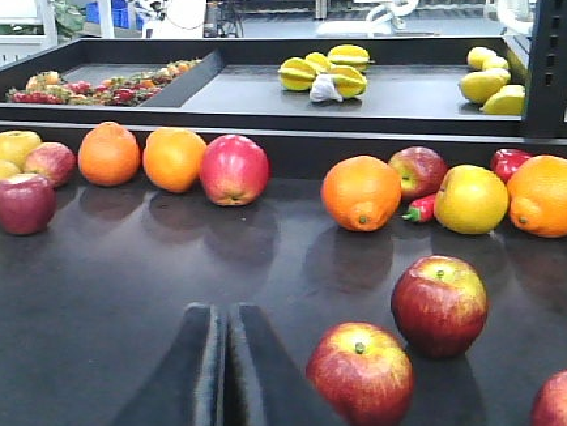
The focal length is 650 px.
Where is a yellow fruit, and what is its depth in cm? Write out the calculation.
Location: (473, 197)
Edges: (461, 233), (483, 169)
Size in pixels = √((483 - 461)² + (233 - 169)²) = 68 px
True size ≈ 8.0 cm
Depth = focal length · true size / size in pixels = 650 · 8.0 / 68 = 76.5 cm
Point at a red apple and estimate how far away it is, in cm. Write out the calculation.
Location: (438, 302)
Edges: (407, 339), (475, 270)
Size in pixels = √((475 - 407)² + (339 - 270)²) = 97 px
True size ≈ 8.1 cm
Depth = focal length · true size / size in pixels = 650 · 8.1 / 97 = 54.3 cm
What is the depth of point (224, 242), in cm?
80.0
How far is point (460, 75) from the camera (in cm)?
152.2
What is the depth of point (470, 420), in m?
0.492
